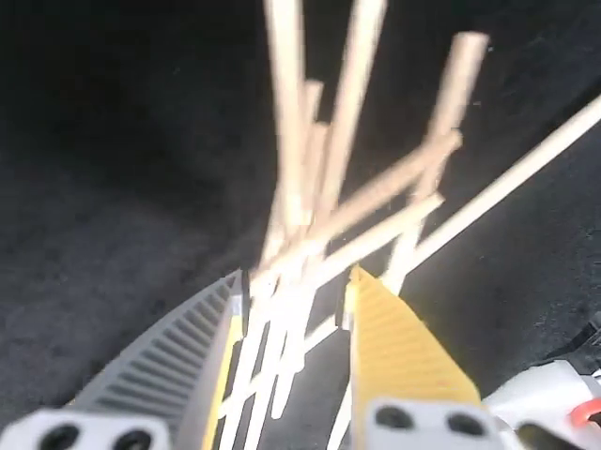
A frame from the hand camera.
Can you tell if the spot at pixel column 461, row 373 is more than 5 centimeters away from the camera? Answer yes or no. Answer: Yes
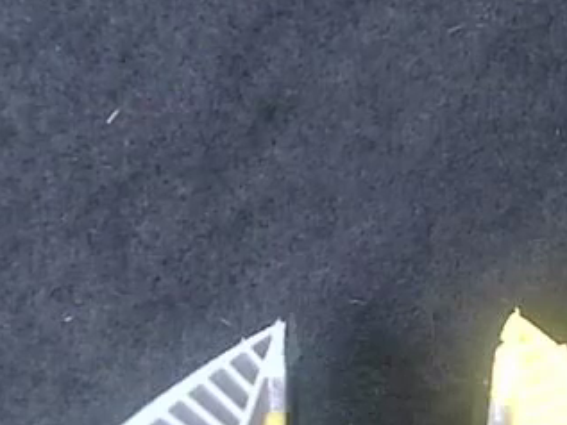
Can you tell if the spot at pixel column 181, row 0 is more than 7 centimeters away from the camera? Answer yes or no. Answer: Yes
